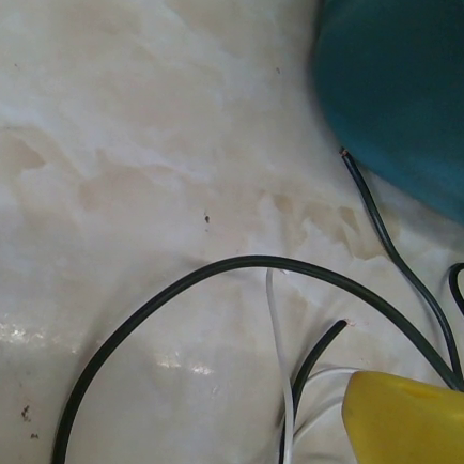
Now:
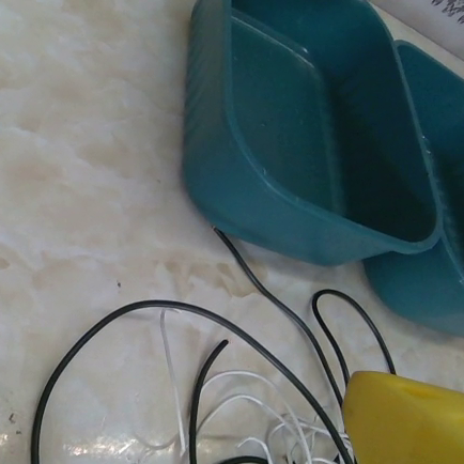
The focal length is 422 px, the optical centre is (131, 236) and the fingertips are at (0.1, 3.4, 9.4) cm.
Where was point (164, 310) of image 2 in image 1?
[273, 270]
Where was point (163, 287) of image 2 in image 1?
[267, 231]
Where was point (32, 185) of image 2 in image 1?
[94, 38]
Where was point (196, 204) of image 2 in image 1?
[325, 115]
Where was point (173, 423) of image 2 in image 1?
[258, 435]
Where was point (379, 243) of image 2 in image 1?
out of view
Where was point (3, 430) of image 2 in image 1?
[11, 430]
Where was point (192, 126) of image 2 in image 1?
out of view
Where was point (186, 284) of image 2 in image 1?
[298, 232]
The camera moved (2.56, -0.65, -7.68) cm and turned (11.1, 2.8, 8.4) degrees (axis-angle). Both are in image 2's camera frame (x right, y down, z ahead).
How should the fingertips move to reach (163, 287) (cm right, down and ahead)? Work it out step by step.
Same point in image 1: (267, 231)
Lens distortion: small
Without the rotation = (267, 231) rotated by (-11.1, -2.8, -8.4) degrees = (250, 294)
Parallax in x = 250 - 163 = 87 px
Pixels from centre = 250 - 131 = 119 px
Depth = (focal length * move right - pixels from centre * move ahead) / parallax = (422 * 2.56 - 119 * (-7.68)) / 87 = (1080.32 - (-913.92)) / 87 = 1994.24 / 87 = 22.9 cm
Right of the camera = (x - centre x) * depth / focal length = (163 - 131) * 22.9 / 422 = 1.7 cm
Down from the camera = (y - centre y) * depth / focal length = (287 - 236) * 22.9 / 422 = 2.8 cm
From the fingertips = (right, down, depth) - fingertips = (1.7, 2.8, 22.9) - (0.1, 3.4, 9.4) = (1.6, -0.6, 13.5) cm
Between the fingers? no
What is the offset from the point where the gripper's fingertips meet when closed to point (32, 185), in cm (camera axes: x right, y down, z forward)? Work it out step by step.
Same point in image 1: (94, 38)
Lens distortion: small
Without the rotation = (94, 38) rotated by (-11.1, -2.8, -8.4) degrees = (55, 138)
Parallax in y = 138 - 185 = -47 px
Pixels from centre = 138 - 236 = -98 px
Depth = (focal length * move down - pixels from centre * move ahead) / parallax = (422 * (-0.65) - (-98) * (-7.68)) / (-47) = (-274.3 - 752.64) / (-47) = -1026.94 / (-47) = 21.8 cm
Right of the camera = (x - centre x) * depth / focal length = (32 - 131) * 21.8 / 422 = -5.1 cm
Down from the camera = (y - centre y) * depth / focal length = (185 - 236) * 21.8 / 422 = -2.6 cm
From the fingertips = (right, down, depth) - fingertips = (-5.1, -2.6, 21.8) - (0.1, 3.4, 9.4) = (-5.2, -6.0, 12.4) cm
Between the fingers? no
